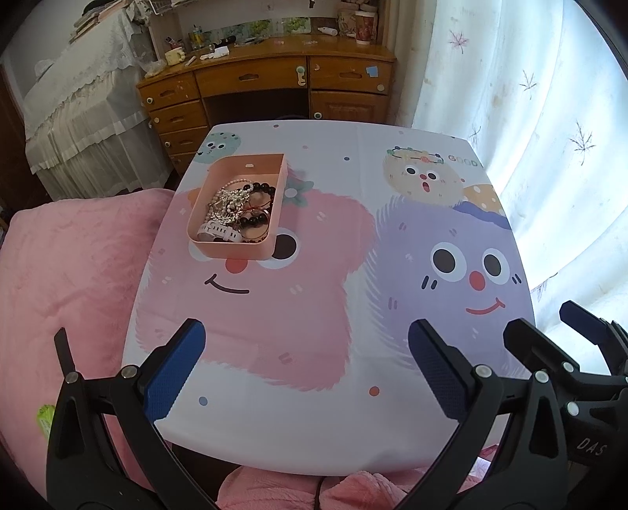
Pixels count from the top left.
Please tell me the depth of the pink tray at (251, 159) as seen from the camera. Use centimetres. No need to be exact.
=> 40
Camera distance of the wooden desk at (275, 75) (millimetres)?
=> 804
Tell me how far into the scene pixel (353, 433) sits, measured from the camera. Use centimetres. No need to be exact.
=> 22
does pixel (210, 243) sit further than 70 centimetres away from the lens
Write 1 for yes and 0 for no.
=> 0
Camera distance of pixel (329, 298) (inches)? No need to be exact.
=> 12
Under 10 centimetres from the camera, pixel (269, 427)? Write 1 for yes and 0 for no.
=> 0
